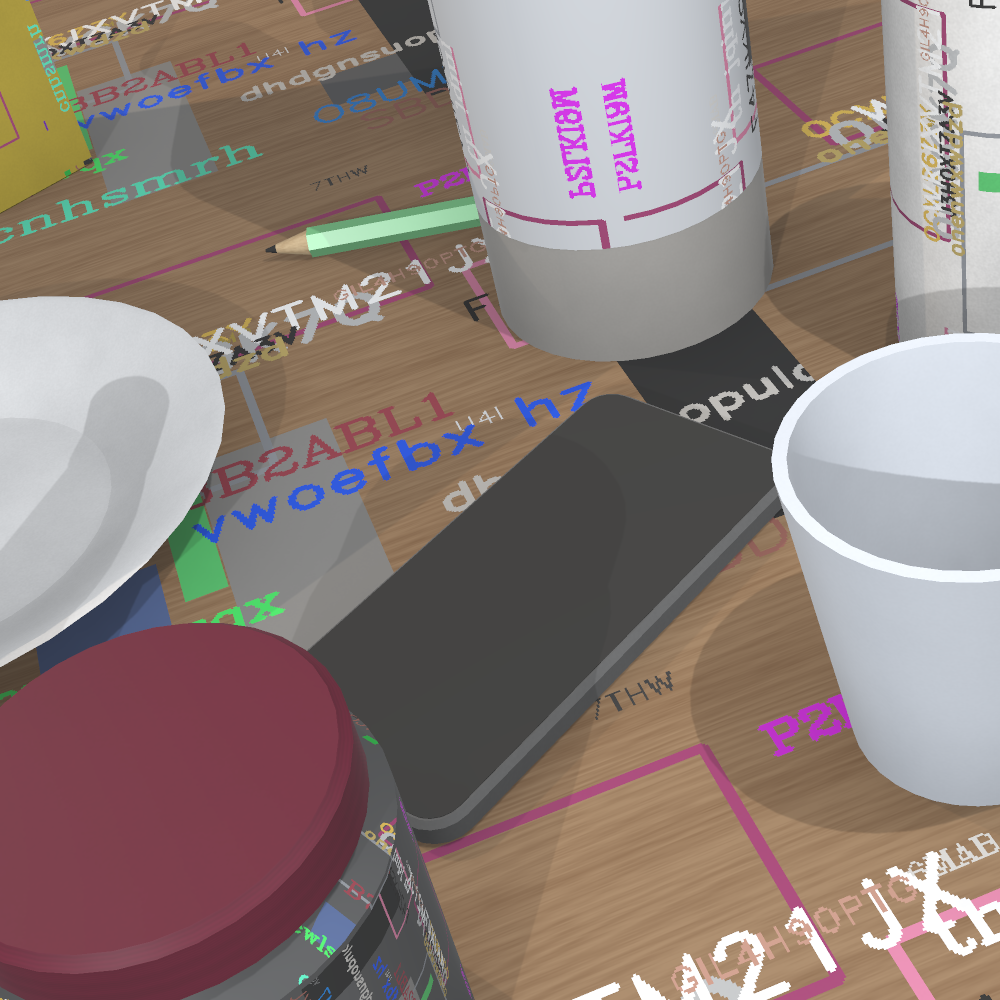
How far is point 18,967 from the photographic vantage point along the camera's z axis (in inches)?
10.09

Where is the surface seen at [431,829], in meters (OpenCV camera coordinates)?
(-0.015, 0.074, 0.375)

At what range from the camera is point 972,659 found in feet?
1.046

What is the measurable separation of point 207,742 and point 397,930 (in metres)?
0.046

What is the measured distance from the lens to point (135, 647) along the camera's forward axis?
0.303 meters

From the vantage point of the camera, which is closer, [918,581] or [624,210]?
[918,581]

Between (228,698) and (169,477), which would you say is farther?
(169,477)

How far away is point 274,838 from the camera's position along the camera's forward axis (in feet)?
0.862

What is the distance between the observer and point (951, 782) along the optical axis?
0.354 metres

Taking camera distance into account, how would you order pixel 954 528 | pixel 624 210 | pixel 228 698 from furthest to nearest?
pixel 624 210
pixel 954 528
pixel 228 698

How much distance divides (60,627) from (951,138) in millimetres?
251

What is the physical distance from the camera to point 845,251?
0.524m

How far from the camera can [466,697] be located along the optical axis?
0.401 m

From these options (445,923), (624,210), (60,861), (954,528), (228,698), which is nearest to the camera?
(60,861)

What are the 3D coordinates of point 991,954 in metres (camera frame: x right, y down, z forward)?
(0.097, 0.090, 0.332)

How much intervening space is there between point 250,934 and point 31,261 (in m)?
0.416

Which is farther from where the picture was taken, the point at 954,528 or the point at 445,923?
the point at 954,528

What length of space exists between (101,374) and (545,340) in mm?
142

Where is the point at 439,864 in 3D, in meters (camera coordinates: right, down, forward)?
(-0.014, 0.082, 0.375)

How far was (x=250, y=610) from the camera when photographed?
1.482 ft

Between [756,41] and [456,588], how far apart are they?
0.307m

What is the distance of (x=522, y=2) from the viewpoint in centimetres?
43.2
